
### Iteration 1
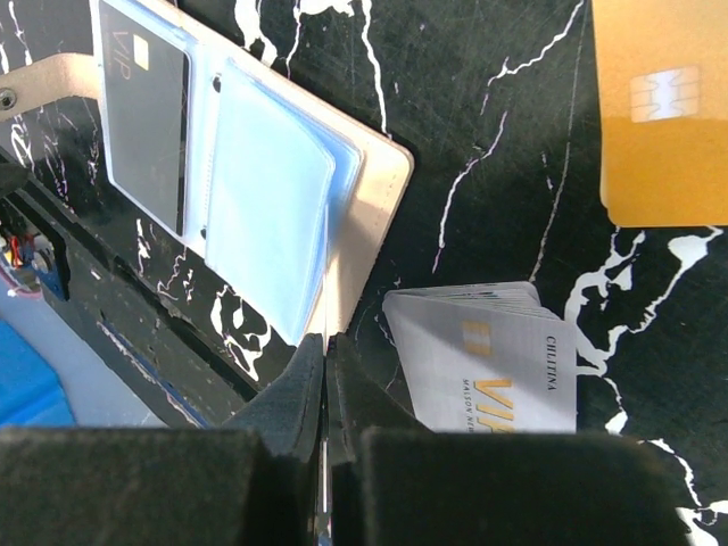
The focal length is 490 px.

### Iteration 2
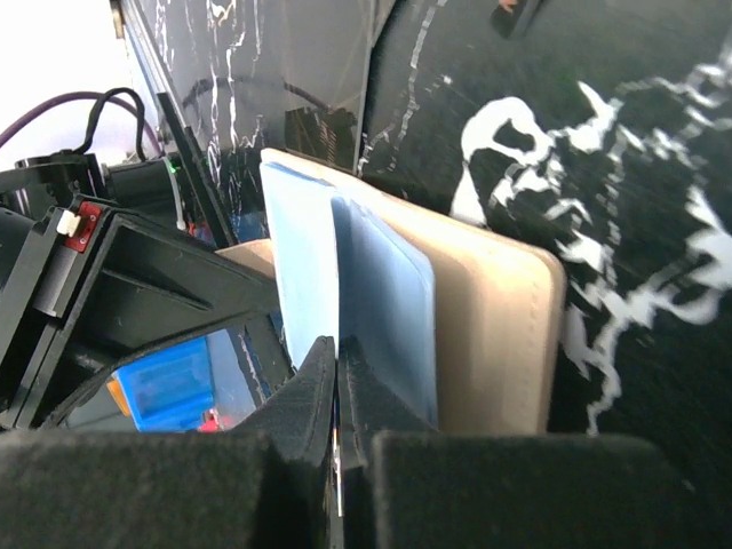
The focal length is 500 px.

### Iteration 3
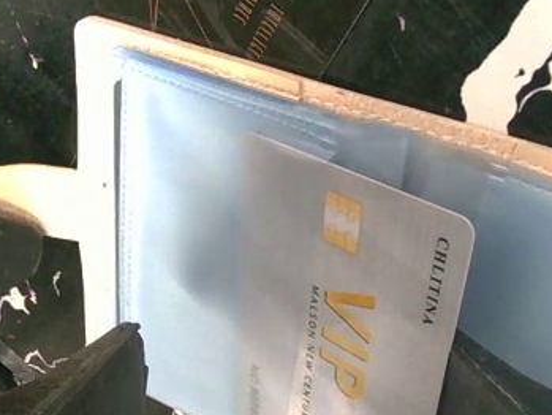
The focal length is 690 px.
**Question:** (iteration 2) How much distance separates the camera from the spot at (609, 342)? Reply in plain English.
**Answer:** Looks like 8.6 cm.

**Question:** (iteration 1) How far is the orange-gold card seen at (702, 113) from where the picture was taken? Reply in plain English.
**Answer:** 9.3 cm.

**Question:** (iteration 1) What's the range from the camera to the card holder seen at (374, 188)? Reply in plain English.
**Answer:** I'd estimate 15.1 cm.

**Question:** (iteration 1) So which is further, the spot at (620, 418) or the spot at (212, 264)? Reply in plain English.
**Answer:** The spot at (212, 264), it's more distant.

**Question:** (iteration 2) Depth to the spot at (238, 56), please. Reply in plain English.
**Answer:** It's about 22.7 cm away.

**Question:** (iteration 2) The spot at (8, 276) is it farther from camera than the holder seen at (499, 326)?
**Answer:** yes

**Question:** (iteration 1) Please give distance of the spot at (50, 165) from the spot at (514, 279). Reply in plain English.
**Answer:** Straight line: 29.9 cm.

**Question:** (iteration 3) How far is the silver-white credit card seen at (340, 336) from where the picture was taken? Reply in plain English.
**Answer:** Around 14.5 cm.

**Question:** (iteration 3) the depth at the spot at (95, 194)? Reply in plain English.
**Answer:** Its depth is about 17.5 cm.

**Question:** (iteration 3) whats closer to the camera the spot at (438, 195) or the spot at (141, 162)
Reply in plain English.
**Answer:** Looks like the spot at (438, 195).

